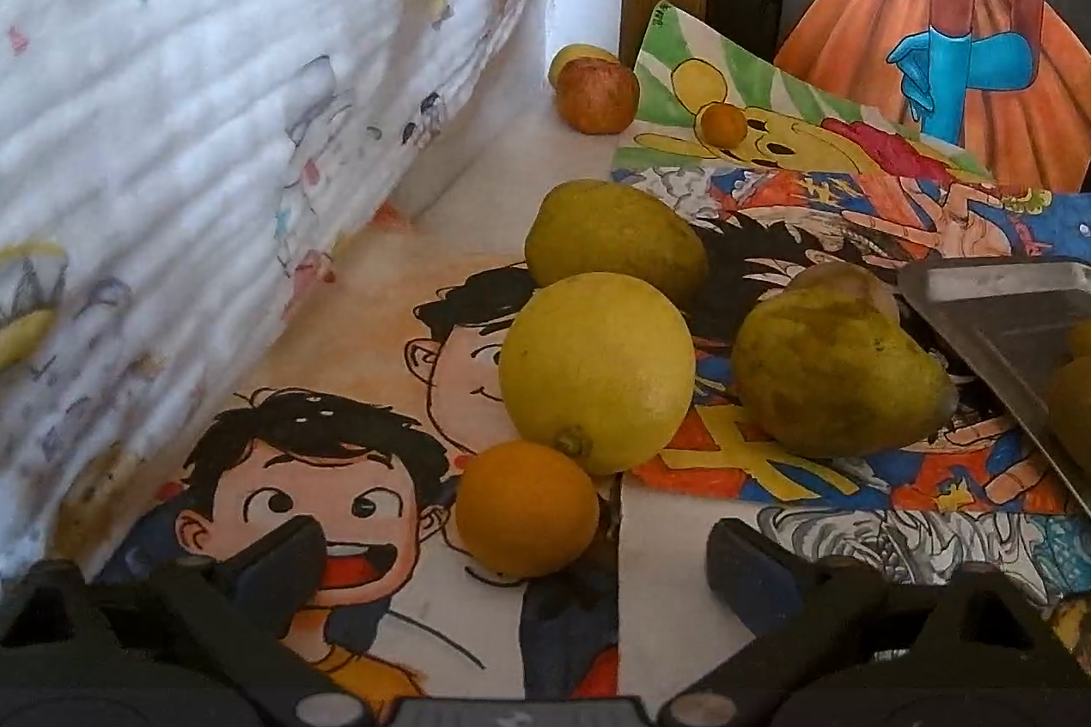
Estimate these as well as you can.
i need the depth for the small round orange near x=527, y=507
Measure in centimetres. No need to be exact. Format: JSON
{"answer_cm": 15}
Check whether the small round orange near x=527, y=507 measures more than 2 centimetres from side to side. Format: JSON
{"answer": true}
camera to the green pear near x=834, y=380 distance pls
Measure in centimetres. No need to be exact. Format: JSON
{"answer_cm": 17}
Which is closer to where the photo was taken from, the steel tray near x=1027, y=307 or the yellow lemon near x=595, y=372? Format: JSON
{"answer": "yellow lemon"}
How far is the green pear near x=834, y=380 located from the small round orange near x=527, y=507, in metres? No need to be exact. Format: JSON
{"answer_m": 0.09}
